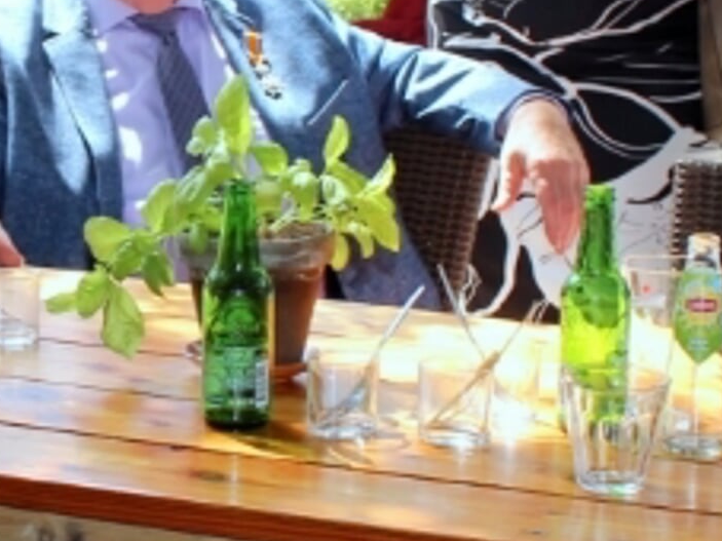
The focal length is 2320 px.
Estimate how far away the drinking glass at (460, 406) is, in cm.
246.1
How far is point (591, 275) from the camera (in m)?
2.520
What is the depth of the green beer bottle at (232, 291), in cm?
245.7
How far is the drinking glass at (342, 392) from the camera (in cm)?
245.9
